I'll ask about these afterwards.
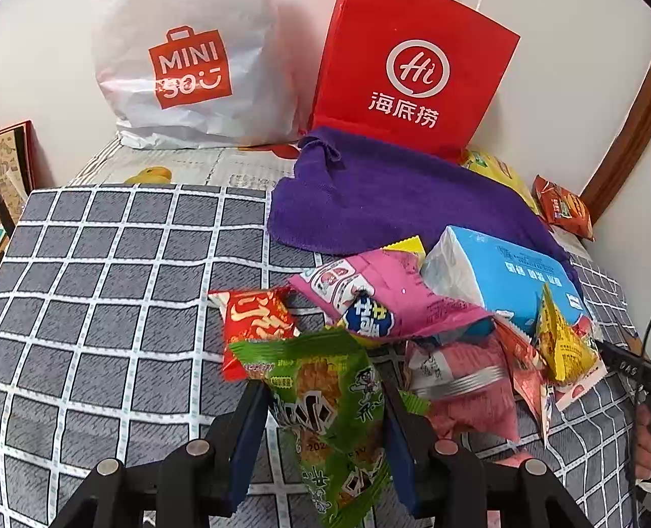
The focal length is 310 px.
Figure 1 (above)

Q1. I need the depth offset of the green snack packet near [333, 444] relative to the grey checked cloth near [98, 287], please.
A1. -9 cm.

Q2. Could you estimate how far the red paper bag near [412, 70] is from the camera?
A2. 34 cm.

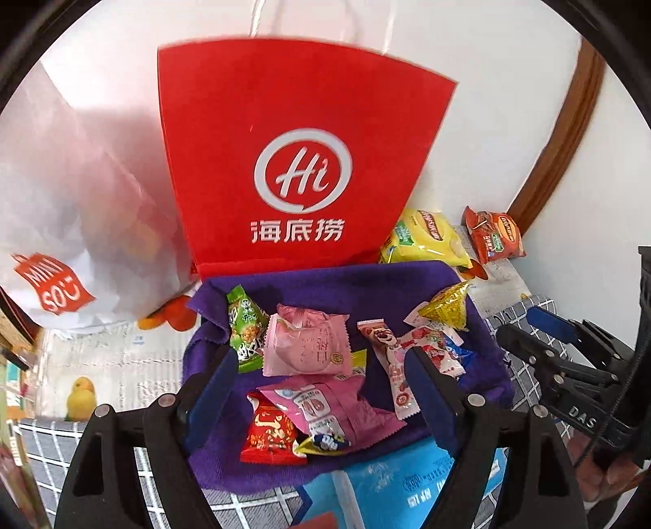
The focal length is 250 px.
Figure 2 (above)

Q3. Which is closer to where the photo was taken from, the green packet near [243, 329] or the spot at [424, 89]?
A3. The spot at [424, 89].

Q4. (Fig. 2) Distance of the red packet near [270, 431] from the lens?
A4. 18 cm.

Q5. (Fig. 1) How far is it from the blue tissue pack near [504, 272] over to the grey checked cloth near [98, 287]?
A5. 30 cm.

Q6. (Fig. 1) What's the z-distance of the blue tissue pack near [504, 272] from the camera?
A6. 21 cm.

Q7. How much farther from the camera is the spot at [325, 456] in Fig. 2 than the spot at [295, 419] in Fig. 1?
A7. 7 cm.

